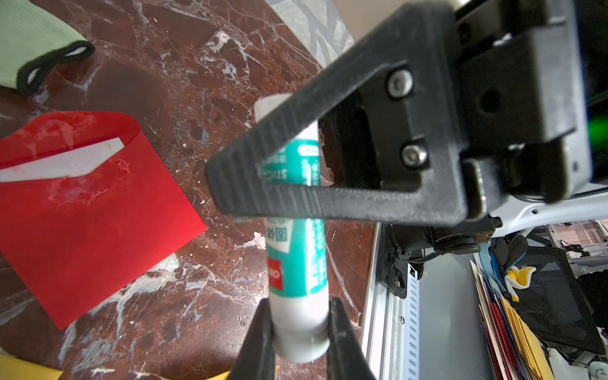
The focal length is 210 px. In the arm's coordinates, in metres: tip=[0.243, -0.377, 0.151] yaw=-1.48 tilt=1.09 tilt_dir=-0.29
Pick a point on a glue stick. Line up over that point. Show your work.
Glue stick: at (298, 296)
Where the gripper would land: (213, 312)
Error right in the picture ≈ -0.017 m (measured in the arm's xy plane; from this camera angle, the point appears right of the landing spot)
Error up in the picture ≈ 0.004 m
Picture right, in the arm's axes = (cos(yaw), sin(yaw)) = (cos(-1.48), sin(-1.48)) = (0.091, -0.996)
Picture up, in the arm's axes = (-sin(yaw), cos(yaw)) = (0.996, 0.091)
Move = error right × picture right + error up × picture up = -0.017 × (0.091, -0.996) + 0.004 × (0.996, 0.091) = (0.002, 0.017) m
Goal = tip + move = (0.243, -0.377) + (0.002, 0.017) = (0.245, -0.360) m
Length of the move = √(0.002² + 0.017²) = 0.017 m
Lined up already (within 0.02 m)? 0.017 < 0.02, so yes
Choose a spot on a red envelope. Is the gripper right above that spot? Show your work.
Red envelope: at (87, 230)
Where the gripper would land: (213, 312)
Error right in the picture ≈ -0.104 m
Error up in the picture ≈ 0.051 m
Picture right, in the arm's axes = (cos(yaw), sin(yaw)) = (cos(-1.48), sin(-1.48)) = (0.091, -0.996)
Picture up, in the arm's axes = (-sin(yaw), cos(yaw)) = (0.996, 0.091)
Move = error right × picture right + error up × picture up = -0.104 × (0.091, -0.996) + 0.051 × (0.996, 0.091) = (0.041, 0.108) m
Goal = tip + move = (0.243, -0.377) + (0.041, 0.108) = (0.284, -0.269) m
Length of the move = √(0.041² + 0.108²) = 0.116 m
Lined up (within 0.02 m)? 0.116 ≥ 0.02, so no
